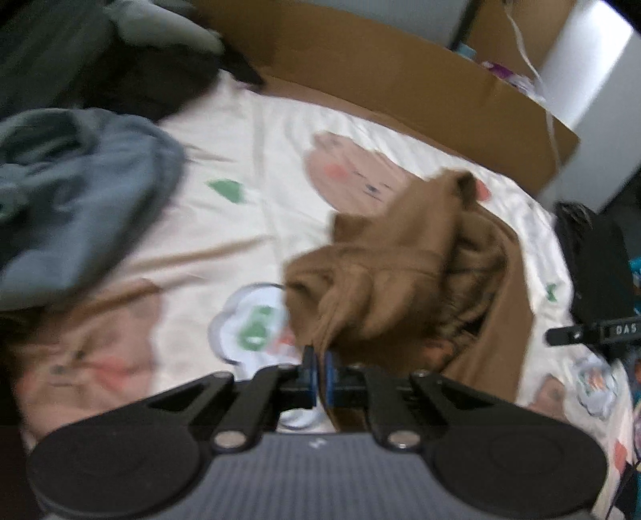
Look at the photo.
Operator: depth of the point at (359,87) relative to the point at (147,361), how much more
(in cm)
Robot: 32.8 centimetres
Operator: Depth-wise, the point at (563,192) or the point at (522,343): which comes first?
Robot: the point at (522,343)
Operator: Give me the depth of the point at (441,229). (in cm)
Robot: 26.8 centimetres
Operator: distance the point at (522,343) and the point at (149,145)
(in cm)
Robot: 51.8 centimetres
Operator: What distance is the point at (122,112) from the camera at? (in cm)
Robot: 34.0 centimetres
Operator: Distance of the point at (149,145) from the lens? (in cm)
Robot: 30.5 centimetres
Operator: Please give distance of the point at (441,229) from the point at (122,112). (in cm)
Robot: 49.2 centimetres
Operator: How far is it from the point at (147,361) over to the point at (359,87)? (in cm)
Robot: 65.5 centimetres
